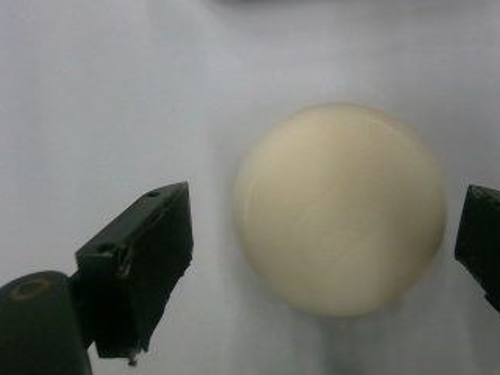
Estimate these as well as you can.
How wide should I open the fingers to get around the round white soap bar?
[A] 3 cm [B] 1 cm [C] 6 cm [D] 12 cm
C
